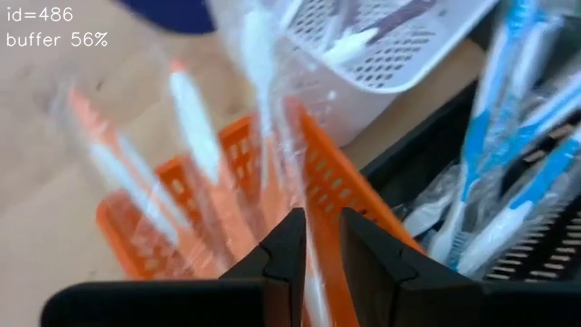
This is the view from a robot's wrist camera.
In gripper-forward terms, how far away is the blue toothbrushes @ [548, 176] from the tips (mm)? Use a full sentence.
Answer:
Along where the gripper points, the separation between its tips and the blue toothbrushes @ [548, 176] is 66 millimetres.
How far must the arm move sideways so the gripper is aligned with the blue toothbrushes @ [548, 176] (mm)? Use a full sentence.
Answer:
Seen from the wrist camera, the blue toothbrushes @ [548, 176] is offset from the fingertips by 143 millimetres right.
